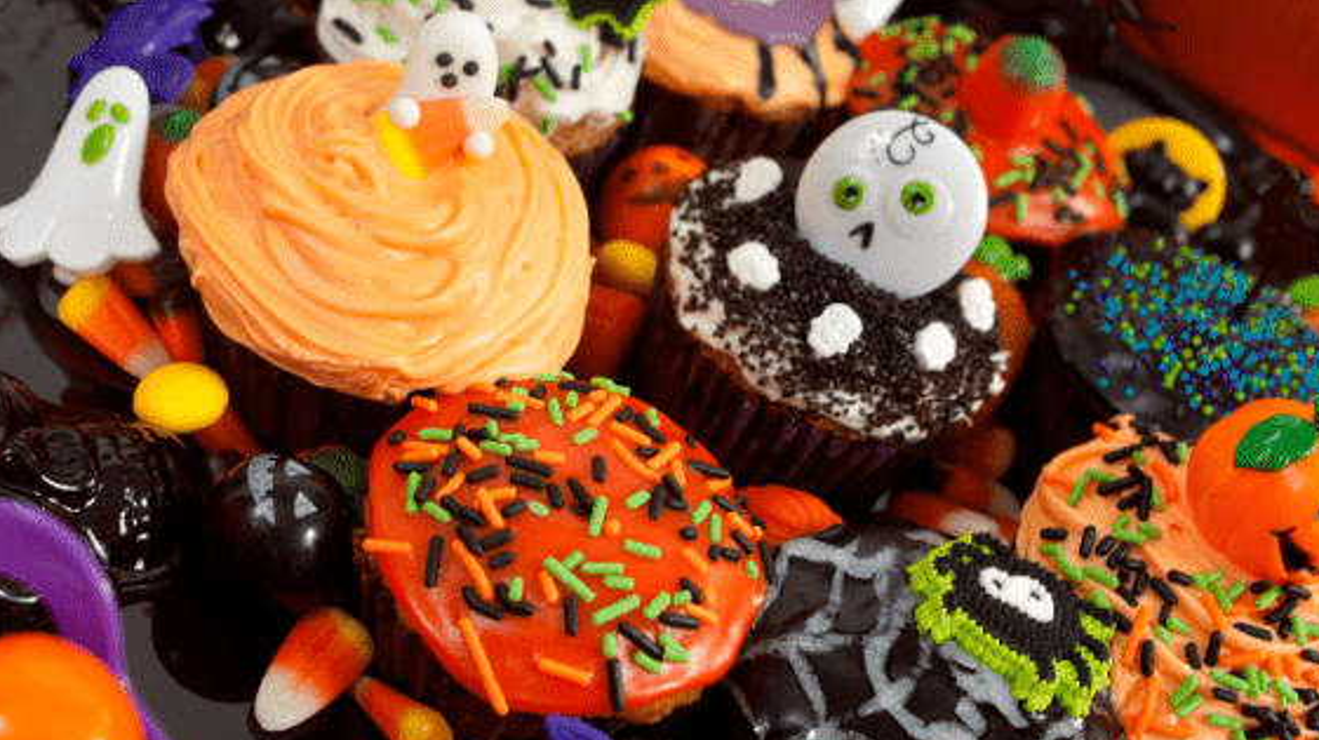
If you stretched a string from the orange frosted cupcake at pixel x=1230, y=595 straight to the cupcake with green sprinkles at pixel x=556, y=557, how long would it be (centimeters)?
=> roughly 11.9cm
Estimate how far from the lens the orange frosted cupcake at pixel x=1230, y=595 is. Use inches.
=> That's 11.8in.
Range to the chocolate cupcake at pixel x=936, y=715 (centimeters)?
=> That's 27.1cm.
